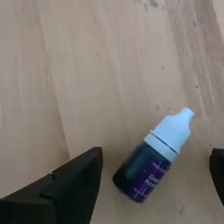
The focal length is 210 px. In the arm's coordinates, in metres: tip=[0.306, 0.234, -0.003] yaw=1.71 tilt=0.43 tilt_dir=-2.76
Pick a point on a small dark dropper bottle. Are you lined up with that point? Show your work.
Small dark dropper bottle: pixel (153, 164)
Going straight down, the gripper lands at: (154, 154)
Gap right in the picture ≈ 0.000 m
Gap up in the picture ≈ -0.004 m
Picture right, in the arm's axes = (cos(yaw), sin(yaw)) = (cos(1.71), sin(1.71)) = (-0.139, 0.990)
Picture up, in the arm's axes = (-sin(yaw), cos(yaw)) = (-0.990, -0.139)
Move = gap right × picture right + gap up × picture up = 0.000 × (-0.139, 0.990) + (-0.004) × (-0.990, -0.139) = (0.004, 0.001) m
Target = tip + move = (0.306, 0.234) + (0.004, 0.001) = (0.310, 0.235) m
Length of the move = √(0.004² + 0.001²) = 0.004 m
Lined up (within 0.02 m)? 0.004 < 0.02, so yes
